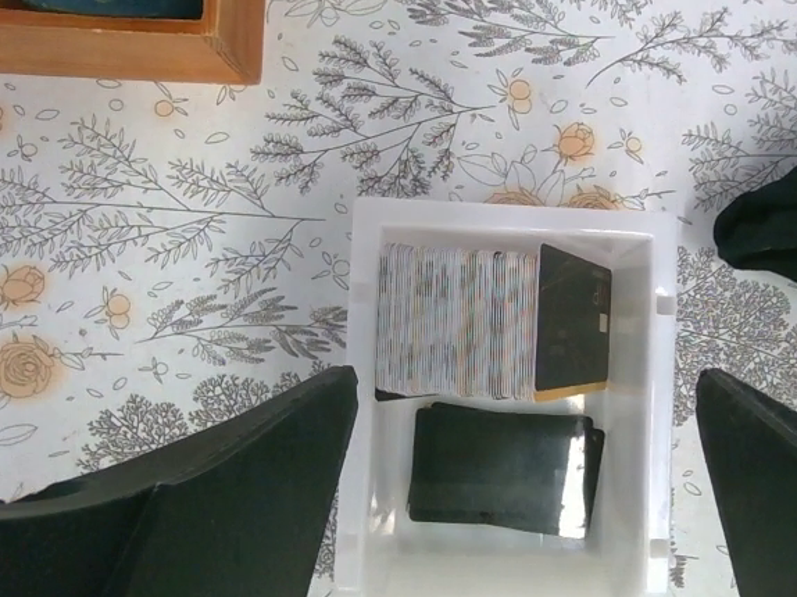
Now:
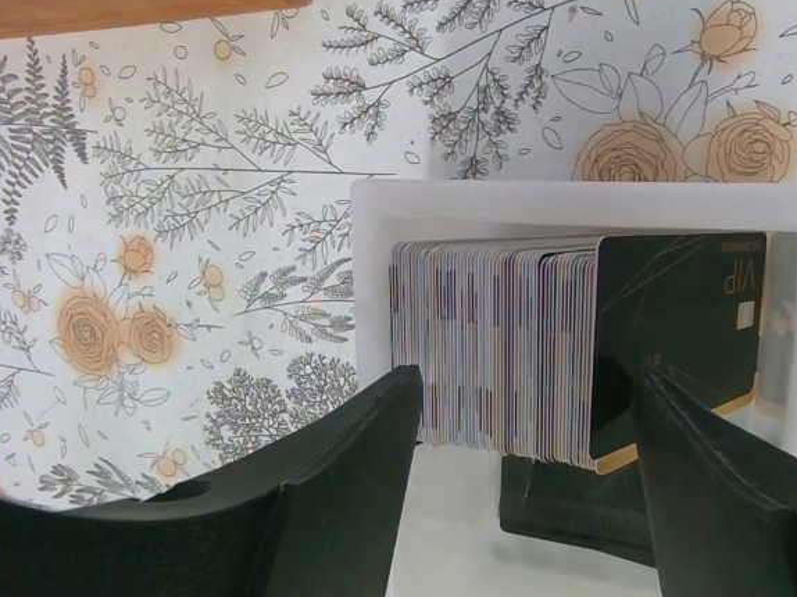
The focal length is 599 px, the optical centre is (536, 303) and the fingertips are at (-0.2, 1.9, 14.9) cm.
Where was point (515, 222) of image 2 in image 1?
[470, 234]
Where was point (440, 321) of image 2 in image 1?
[420, 297]
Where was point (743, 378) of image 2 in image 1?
[603, 366]
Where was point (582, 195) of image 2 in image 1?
[524, 214]
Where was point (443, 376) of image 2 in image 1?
[420, 338]
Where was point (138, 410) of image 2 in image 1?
out of view
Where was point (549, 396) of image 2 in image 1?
[500, 349]
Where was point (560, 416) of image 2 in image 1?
[509, 363]
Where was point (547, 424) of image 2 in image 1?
[499, 369]
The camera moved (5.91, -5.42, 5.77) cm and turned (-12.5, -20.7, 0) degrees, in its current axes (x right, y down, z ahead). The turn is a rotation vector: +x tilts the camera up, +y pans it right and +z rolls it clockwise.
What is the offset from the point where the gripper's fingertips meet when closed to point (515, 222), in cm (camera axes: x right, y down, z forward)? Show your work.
In image 1: (470, 234)
Lens distortion: small
With the camera's turn undone = (470, 234) rotated by (12.5, 20.7, 0) degrees = (693, 91)
Shift in x = 693 − 515 = 178 px
Pixels from centre = 693 − 536 = 157 px
Depth = (focal length × move right − pixels from centre × move ahead) ÷ shift = (599 × 5.91 − 157 × 5.77) ÷ 178 = (3540.09 − 905.89) ÷ 178 = 2634.2 ÷ 178 = 14.8 cm
Right of the camera = (x − centre x) × depth ÷ focal length = (515 − 536) × 14.8 ÷ 599 = -0.5 cm
Down from the camera = (y − centre y) × depth ÷ focal length = (222 − 303) × 14.8 ÷ 599 = -2.0 cm
From the fingertips = (right, down, depth) − fingertips = (-0.5, -2.0, 14.8) − (-0.2, 1.9, 14.9) = (-0.3, -3.9, -0.1) cm
Is that point where the fingertips would close? no
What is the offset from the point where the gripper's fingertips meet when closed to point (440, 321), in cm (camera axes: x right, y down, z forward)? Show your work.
In image 1: (420, 297)
Lens distortion: small
With the camera's turn undone = (420, 297) rotated by (12.5, 20.7, 0) degrees = (640, 163)
Shift in x = 640 − 440 = 200 px
Pixels from centre = 640 − 536 = 104 px
Depth = (focal length × move right − pixels from centre × move ahead) ÷ shift = (599 × 5.91 − 104 × 5.77) ÷ 200 = (3540.09 − 600.08) ÷ 200 = 2940.01 ÷ 200 = 14.7 cm
Right of the camera = (x − centre x) × depth ÷ focal length = (440 − 536) × 14.7 ÷ 599 = -2.4 cm
Down from the camera = (y − centre y) × depth ÷ focal length = (321 − 303) × 14.7 ÷ 599 = 0.4 cm
From the fingertips = (right, down, depth) − fingertips = (-2.4, 0.4, 14.7) − (-0.2, 1.9, 14.9) = (-2.2, -1.5, -0.2) cm
Is that point where the fingertips would close? maybe
